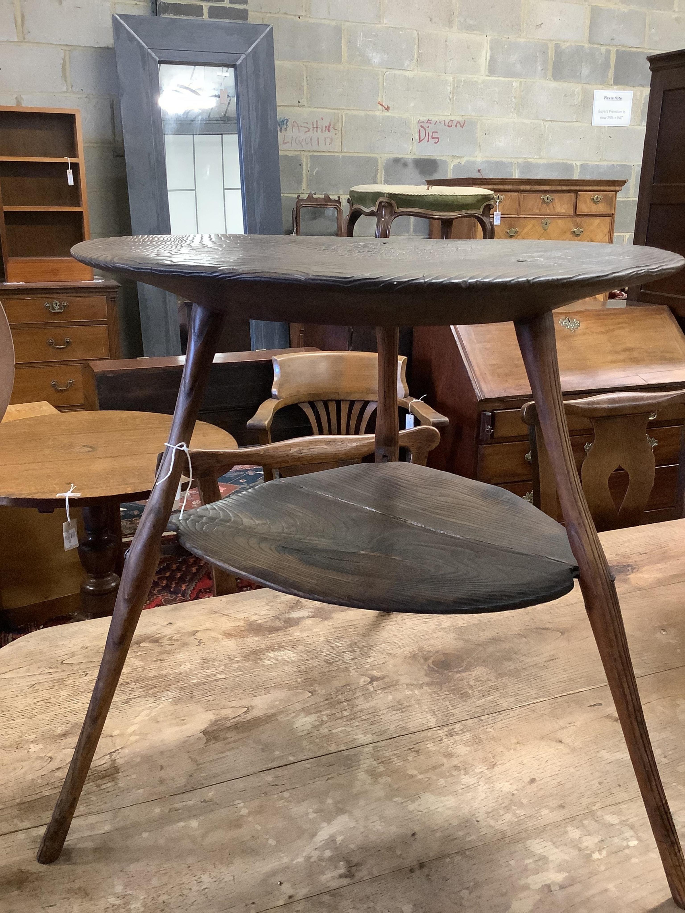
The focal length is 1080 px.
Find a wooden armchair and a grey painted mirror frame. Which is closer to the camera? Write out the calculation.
Wooden armchair: pixel (333, 397), depth ≈ 301.8 cm
Grey painted mirror frame: pixel (151, 153), depth ≈ 451.2 cm
Comparison: 301.8 < 451.2
Closer: wooden armchair
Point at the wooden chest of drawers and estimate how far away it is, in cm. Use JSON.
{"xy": [544, 209], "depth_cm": 482.3}
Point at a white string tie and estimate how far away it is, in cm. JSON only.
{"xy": [171, 469], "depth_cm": 144.4}
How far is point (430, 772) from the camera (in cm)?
150.4
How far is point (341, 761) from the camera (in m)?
1.514
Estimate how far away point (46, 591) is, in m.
2.812
